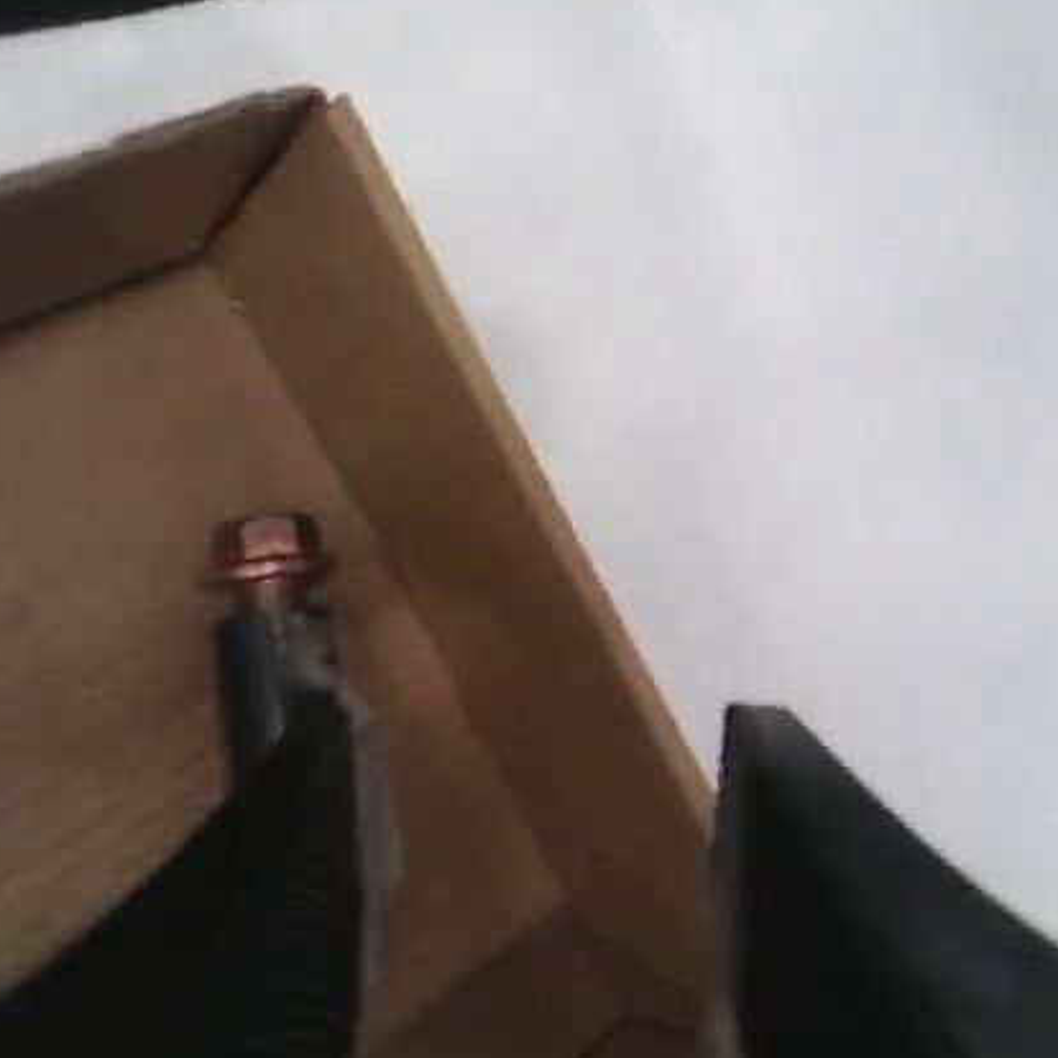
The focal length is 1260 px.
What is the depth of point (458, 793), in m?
0.229
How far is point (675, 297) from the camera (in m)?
0.272
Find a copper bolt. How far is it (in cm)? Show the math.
Location: (267, 553)
Edges: (213, 563), (330, 563)
Apparent span = 330 − 213 = 117 px
Physical span ≈ 1.9 cm
Distance = focal length × physical span ÷ apparent span = 1260 × 1.9 ÷ 117 = 20.5 cm
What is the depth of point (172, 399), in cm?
22.4
